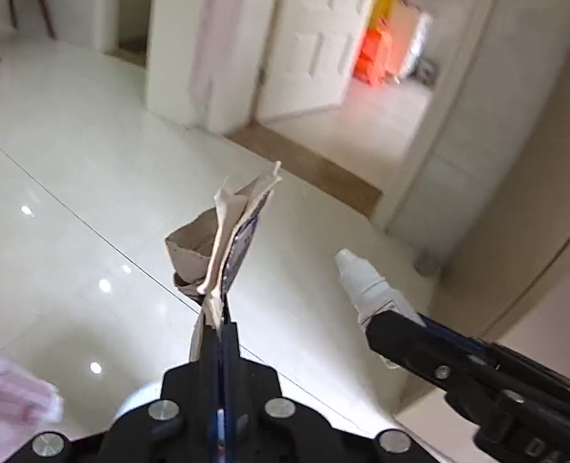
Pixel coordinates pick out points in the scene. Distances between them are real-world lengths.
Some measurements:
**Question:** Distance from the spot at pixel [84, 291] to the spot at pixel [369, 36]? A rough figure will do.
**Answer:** 3.0 m

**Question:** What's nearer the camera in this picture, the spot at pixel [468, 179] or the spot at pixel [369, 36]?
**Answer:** the spot at pixel [468, 179]

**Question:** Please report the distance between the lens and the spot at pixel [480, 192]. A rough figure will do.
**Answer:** 1.3 m

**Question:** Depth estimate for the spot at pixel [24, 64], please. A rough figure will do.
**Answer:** 1.9 m

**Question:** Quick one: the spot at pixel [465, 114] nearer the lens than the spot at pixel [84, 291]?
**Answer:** no

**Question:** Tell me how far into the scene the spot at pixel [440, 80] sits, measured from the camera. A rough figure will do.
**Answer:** 1.2 m

